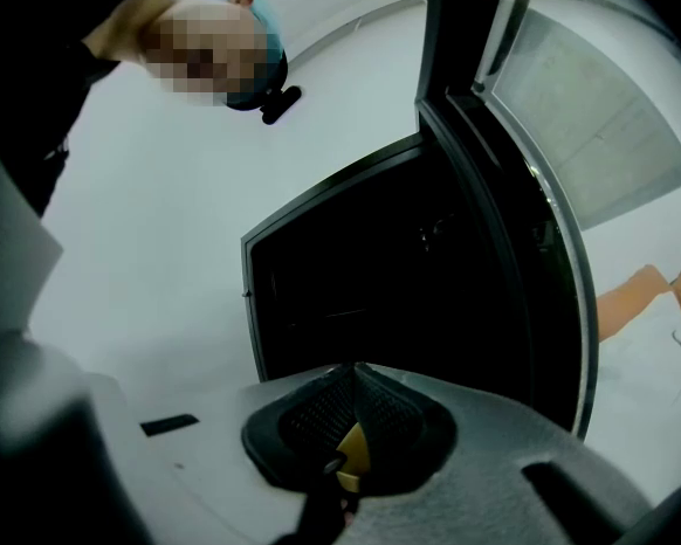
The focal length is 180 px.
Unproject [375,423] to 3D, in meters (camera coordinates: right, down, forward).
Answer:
(0.018, 0.086, 0.080)

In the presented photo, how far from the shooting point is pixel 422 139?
12.1 centimetres

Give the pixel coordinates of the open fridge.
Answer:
(376, 276)

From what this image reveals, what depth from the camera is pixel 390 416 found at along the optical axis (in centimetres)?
6.9

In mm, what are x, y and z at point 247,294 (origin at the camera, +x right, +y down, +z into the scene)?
(-132, 30, 235)

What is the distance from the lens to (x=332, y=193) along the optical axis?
168mm

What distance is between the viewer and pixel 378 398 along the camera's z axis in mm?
77

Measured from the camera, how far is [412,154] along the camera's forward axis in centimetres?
12.7

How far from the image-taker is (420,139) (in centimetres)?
12.2

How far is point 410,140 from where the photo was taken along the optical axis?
0.127 m

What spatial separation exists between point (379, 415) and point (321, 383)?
0.121ft

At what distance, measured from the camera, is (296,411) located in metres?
0.060
